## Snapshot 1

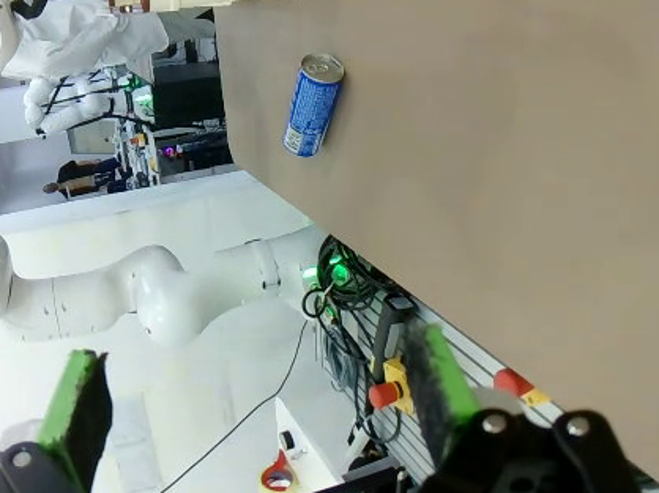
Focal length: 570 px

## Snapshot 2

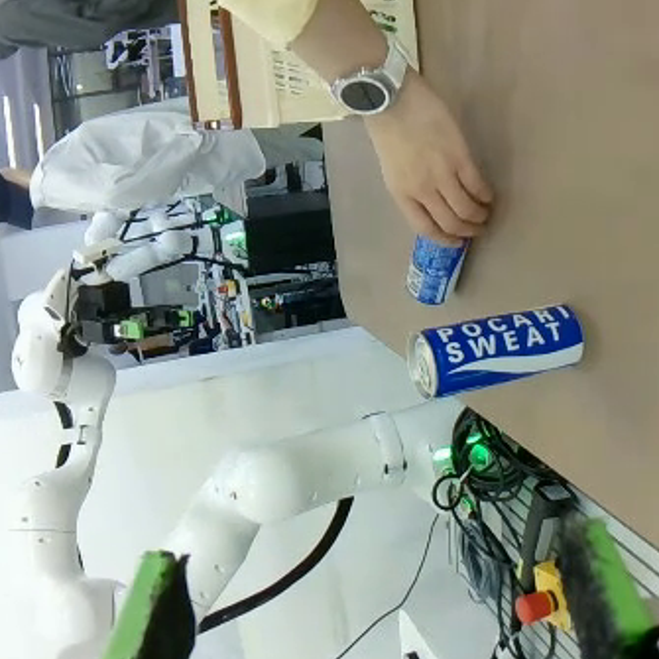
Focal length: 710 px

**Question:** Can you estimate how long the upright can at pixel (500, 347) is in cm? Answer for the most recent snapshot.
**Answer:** 14 cm

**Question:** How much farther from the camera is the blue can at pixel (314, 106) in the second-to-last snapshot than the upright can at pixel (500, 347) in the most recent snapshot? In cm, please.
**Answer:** 14 cm

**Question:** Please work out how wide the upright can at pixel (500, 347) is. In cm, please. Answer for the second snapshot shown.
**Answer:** 5 cm

